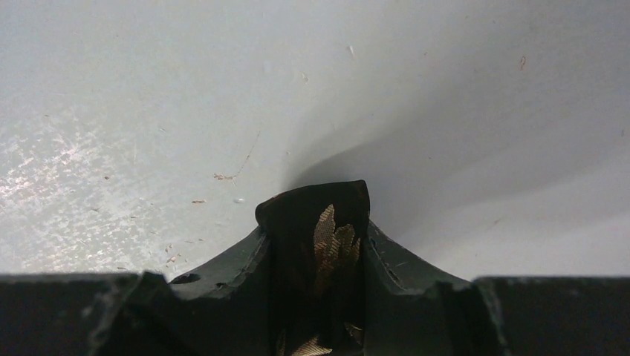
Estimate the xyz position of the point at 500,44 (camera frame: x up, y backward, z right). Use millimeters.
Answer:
(49, -116, 67)

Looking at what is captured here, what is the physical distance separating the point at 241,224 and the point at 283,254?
48 millimetres

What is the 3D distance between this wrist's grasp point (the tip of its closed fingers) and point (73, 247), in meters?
0.126

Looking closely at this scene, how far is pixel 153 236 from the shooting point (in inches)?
6.19

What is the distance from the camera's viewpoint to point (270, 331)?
107mm

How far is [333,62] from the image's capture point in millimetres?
120

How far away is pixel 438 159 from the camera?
5.37 inches

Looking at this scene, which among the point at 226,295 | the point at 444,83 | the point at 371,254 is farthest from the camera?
the point at 444,83

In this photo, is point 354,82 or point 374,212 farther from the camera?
point 374,212

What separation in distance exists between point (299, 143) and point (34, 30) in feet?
0.350

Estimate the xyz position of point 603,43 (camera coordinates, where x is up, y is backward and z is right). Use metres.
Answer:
(0.049, -0.116, 0.104)

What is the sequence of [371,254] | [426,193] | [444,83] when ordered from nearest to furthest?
[371,254] < [444,83] < [426,193]

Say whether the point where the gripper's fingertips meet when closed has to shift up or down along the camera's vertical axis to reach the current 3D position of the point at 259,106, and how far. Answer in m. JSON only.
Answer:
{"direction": "up", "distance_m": 0.047}

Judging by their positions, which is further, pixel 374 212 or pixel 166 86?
pixel 374 212

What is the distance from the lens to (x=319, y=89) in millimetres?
125

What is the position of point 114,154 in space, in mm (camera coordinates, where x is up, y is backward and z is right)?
(10, -139, -89)

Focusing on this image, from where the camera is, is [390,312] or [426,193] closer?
[390,312]

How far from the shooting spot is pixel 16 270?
0.555 feet

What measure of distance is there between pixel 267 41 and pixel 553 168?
0.428ft

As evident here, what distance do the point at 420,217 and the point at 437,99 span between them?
0.055 meters

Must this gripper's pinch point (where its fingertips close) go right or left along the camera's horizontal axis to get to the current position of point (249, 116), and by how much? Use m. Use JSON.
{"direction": "left", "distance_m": 0.027}

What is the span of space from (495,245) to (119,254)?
189 millimetres

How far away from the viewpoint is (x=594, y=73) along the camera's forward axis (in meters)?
0.120

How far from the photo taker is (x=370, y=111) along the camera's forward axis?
128 millimetres

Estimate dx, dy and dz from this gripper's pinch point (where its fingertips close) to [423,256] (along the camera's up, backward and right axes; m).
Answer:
(-0.021, -0.009, 0.054)

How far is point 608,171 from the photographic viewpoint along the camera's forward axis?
5.39 inches

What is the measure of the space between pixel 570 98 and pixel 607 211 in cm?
6.2
